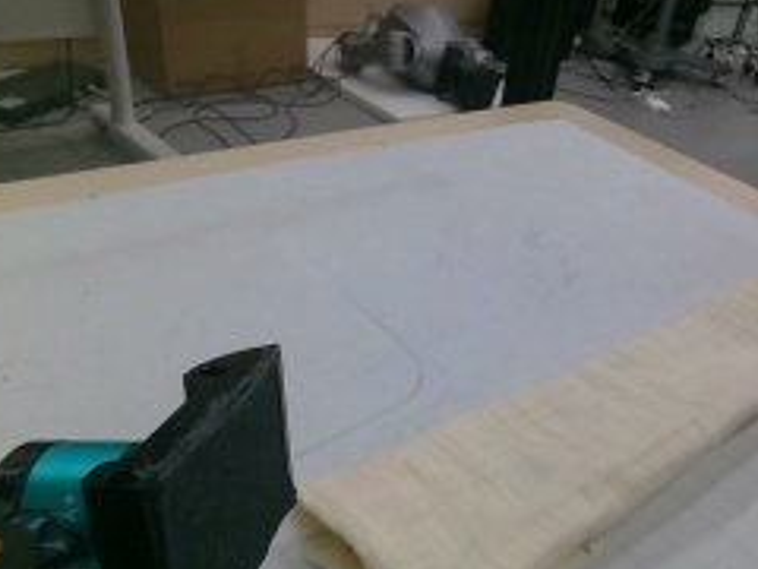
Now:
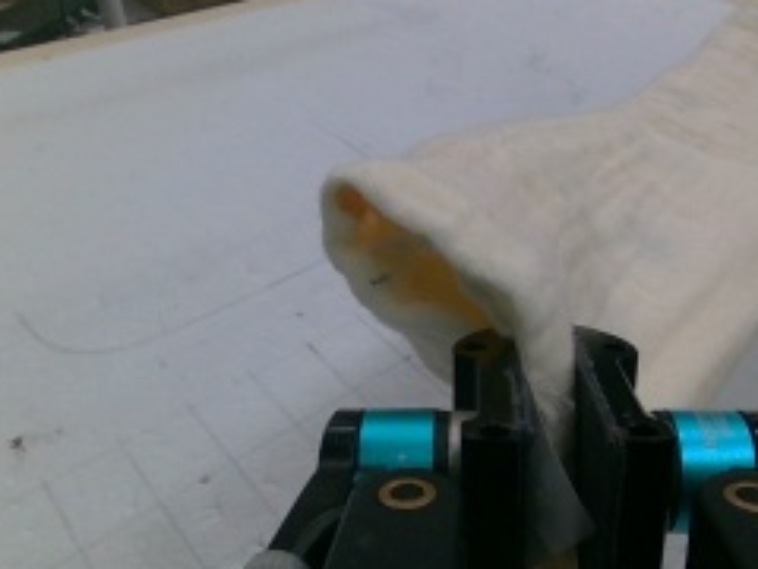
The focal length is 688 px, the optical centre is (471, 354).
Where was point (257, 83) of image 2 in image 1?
[285, 240]
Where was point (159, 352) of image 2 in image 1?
hidden
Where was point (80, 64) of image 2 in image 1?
[124, 206]
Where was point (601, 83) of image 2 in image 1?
[591, 266]
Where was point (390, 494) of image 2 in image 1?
on the gripper
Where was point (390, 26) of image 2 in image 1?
[406, 190]
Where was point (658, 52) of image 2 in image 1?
[641, 236]
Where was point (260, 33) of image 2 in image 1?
[289, 186]
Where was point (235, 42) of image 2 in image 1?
[266, 195]
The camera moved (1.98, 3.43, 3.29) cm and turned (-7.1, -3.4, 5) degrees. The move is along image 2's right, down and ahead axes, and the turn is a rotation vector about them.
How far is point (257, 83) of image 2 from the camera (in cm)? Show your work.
Match in image 1: (285, 240)
Lens distortion: small
With the camera's turn undone = (285, 240) rotated by (7.1, 3.4, -5) degrees = (311, 168)
Disparity in y = 168 - 83 = 85 px
Pixels from centre = 168 - 354 = -186 px
Depth = (focal length × move down - pixels from centre × move ahead) / disparity = (688 × 3.43 - (-186) × 3.29) / 85 = (2359.84 - (-611.94)) / 85 = 2971.78 / 85 = 35.0 cm
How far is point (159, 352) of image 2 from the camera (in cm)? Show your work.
Match in image 1: hidden, so can't triangulate
Depth ≈ 21.0 cm
